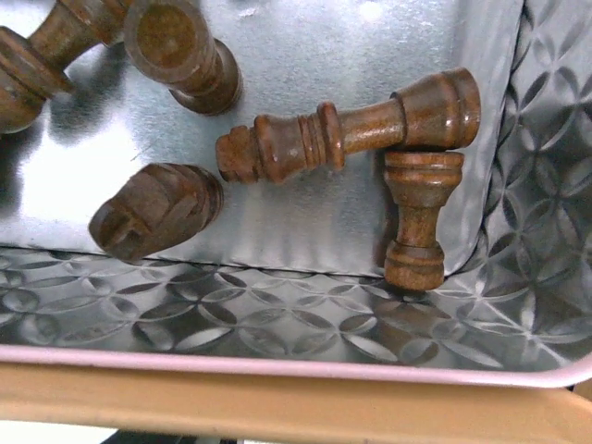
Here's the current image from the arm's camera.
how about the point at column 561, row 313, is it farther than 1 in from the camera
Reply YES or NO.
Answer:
YES
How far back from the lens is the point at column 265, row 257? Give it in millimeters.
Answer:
That's 97 mm.
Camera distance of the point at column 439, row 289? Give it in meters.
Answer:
0.090 m, roughly.
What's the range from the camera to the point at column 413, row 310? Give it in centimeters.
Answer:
It's 7.5 cm away.
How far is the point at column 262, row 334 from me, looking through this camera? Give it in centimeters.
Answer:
6.0 cm.
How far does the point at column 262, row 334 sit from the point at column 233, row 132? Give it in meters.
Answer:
Best guess: 0.044 m.
